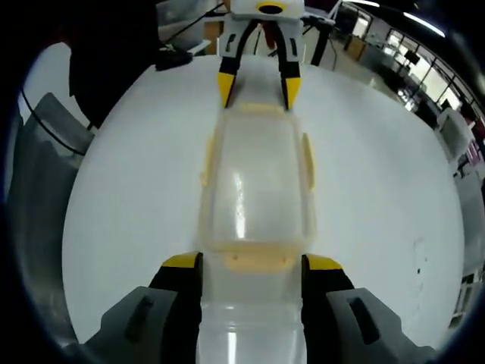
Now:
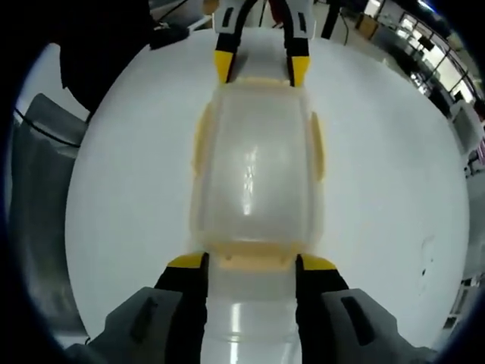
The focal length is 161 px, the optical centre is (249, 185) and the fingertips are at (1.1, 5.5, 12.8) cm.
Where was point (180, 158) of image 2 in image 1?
[187, 172]
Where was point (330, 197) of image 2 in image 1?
[321, 204]
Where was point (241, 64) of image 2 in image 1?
[238, 90]
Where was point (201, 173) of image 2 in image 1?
[210, 184]
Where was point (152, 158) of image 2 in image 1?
[159, 169]
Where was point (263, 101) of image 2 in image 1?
[259, 125]
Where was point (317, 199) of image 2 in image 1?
[310, 206]
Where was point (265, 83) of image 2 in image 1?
[261, 108]
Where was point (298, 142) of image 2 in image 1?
[291, 161]
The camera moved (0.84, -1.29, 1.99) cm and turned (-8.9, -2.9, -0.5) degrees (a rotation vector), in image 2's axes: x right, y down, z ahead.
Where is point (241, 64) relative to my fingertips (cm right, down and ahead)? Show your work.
Match in image 1: (238, 90)
Lens distortion: too large to triangulate
Depth ~ 18.2 cm
Right of the camera ~ -1.1 cm
Down from the camera ~ -17.2 cm
From the fingertips = (right, down, depth) - fingertips = (-1.1, -17.2, 18.2) - (1.1, 5.5, 12.8) = (-2.2, -22.7, 5.4) cm
Is that point where the fingertips would close? no
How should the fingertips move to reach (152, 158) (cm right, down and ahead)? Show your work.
Match in image 1: (159, 169)
Lens distortion: too large to triangulate
Depth ~ 14.3 cm
Right of the camera ~ -9.9 cm
Down from the camera ~ -2.8 cm
From the fingertips = (right, down, depth) - fingertips = (-9.9, -2.8, 14.3) - (1.1, 5.5, 12.8) = (-11.0, -8.3, 1.5) cm
Is that point where the fingertips would close? no
